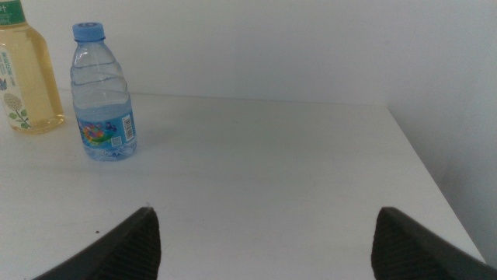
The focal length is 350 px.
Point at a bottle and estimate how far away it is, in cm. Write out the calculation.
Pixel: (99, 86)
Edge pixels: (83, 23), (115, 159)
Size in pixels = sqrt((115 - 83)**2 + (159 - 23)**2) = 140 px
Real size ~ 16.2 cm
Distance = focal length * real size / size in pixels = 350 * 16.2 / 140 = 40.5 cm
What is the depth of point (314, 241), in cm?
33.4
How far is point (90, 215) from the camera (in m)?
0.360
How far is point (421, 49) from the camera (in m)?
0.575
